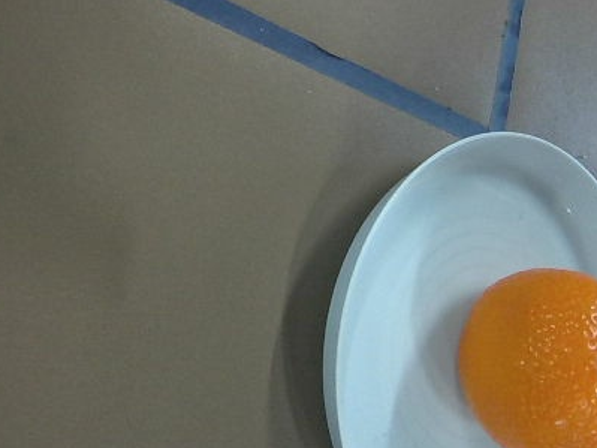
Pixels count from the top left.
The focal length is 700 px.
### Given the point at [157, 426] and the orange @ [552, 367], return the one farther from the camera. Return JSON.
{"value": "orange @ [552, 367]"}

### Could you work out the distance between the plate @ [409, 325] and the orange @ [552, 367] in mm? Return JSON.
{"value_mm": 55}

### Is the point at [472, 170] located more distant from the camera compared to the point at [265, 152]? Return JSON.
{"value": true}

